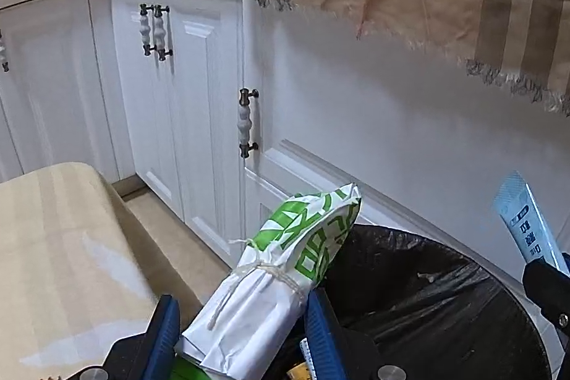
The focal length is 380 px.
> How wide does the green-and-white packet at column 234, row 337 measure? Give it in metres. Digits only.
0.024
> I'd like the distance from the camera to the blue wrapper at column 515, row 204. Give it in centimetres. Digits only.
14.5
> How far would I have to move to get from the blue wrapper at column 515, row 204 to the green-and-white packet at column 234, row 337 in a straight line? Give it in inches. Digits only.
5.6
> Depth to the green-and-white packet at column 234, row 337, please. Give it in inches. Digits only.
4.0
